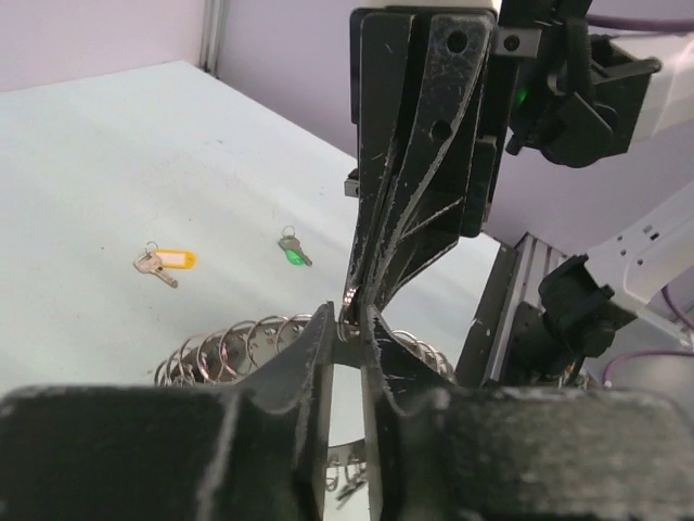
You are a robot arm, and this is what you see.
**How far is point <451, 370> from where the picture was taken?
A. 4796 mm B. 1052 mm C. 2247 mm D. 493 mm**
D. 493 mm

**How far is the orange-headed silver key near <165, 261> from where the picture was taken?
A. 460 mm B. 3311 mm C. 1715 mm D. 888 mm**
A. 460 mm

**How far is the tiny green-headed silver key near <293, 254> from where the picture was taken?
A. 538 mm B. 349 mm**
A. 538 mm

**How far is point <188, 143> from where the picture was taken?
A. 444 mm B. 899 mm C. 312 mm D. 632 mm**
D. 632 mm

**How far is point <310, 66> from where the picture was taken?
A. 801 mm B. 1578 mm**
A. 801 mm

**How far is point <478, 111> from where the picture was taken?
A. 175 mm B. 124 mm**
A. 175 mm

